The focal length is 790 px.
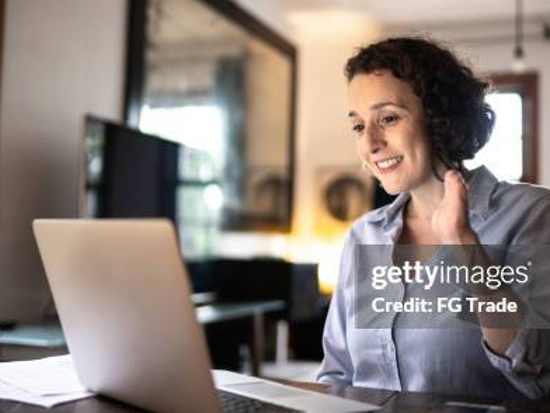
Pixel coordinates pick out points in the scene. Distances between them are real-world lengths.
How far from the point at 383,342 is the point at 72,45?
286cm

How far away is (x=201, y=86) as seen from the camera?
4980 millimetres

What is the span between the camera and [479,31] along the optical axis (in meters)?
6.83

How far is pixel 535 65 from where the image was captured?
665 centimetres

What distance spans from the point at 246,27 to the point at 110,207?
2588mm

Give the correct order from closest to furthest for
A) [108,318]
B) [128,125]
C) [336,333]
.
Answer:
1. [108,318]
2. [336,333]
3. [128,125]

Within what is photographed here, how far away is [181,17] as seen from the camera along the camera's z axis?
15.6 ft

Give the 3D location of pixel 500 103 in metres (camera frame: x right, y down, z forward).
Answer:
(1.94, -0.89, 6.78)

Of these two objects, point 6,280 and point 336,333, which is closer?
point 336,333

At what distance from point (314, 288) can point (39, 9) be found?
323 centimetres

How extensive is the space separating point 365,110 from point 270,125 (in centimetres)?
483

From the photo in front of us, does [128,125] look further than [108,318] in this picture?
Yes

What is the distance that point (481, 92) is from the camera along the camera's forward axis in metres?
1.64

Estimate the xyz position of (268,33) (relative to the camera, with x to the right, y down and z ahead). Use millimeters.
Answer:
(-50, -1373, 6224)

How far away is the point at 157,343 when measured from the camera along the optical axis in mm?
947

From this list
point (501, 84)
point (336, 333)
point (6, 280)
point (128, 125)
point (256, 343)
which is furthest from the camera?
point (501, 84)

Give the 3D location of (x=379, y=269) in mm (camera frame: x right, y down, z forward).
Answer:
(212, 126, 1600)

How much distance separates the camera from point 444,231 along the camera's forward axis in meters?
1.18

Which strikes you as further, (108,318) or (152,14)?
(152,14)

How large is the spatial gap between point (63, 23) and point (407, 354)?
2882mm

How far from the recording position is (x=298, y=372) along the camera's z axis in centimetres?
484

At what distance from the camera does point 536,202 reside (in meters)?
1.43

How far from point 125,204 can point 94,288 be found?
271cm
